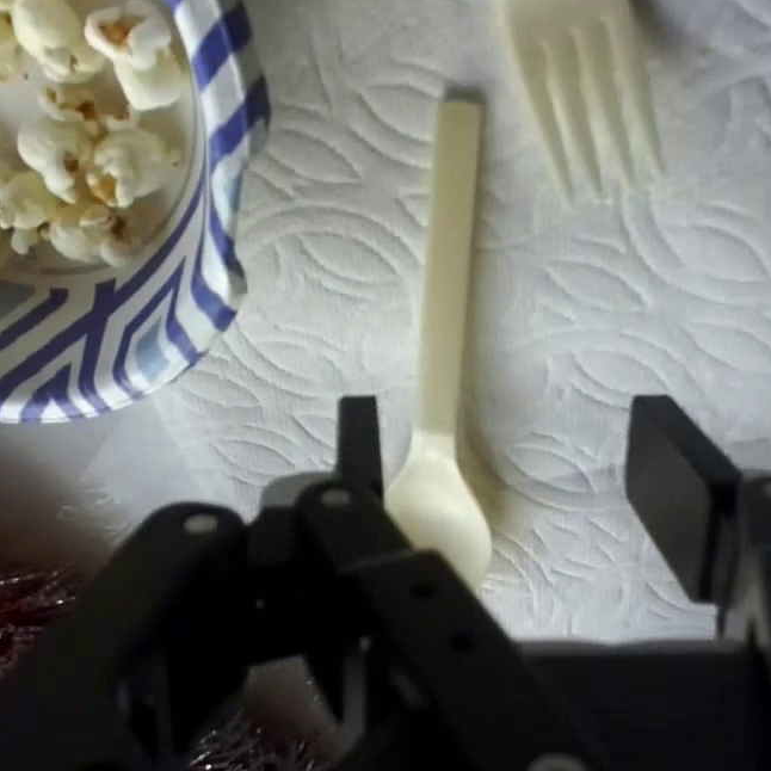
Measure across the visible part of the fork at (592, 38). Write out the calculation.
Real size ≈ 2.4 cm
Endpoints: (515, 64), (635, 25)
Apparent size = √((635 − 515)² + (64 − 25)²) = 126 px
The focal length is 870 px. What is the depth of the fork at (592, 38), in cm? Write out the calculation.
Depth = focal length × real size ÷ apparent size = 870 × 2.4 ÷ 126 = 16.6 cm
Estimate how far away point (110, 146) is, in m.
0.19
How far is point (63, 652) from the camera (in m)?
0.09
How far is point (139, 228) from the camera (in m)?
0.21
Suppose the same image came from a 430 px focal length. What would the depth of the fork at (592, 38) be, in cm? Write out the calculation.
Depth = focal length × real size ÷ apparent size = 430 × 2.4 ÷ 126 = 8.2 cm
